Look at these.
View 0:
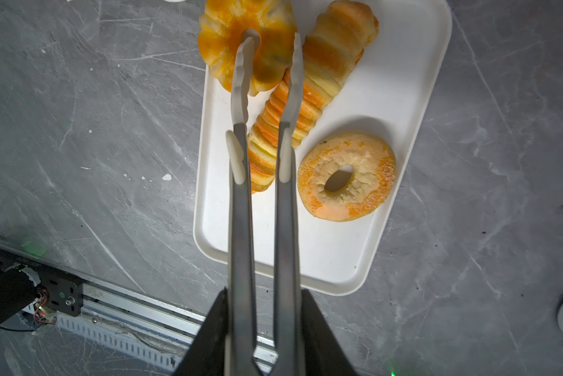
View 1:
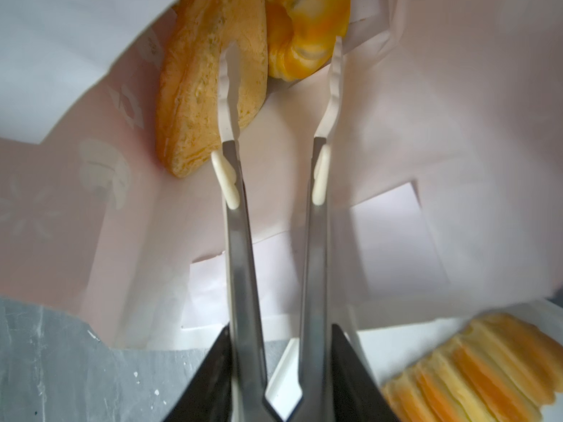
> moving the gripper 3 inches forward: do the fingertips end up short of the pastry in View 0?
Yes
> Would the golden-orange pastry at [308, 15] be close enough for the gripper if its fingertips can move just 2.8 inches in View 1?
No
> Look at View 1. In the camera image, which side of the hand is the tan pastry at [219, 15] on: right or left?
left
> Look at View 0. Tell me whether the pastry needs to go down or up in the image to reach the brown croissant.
up
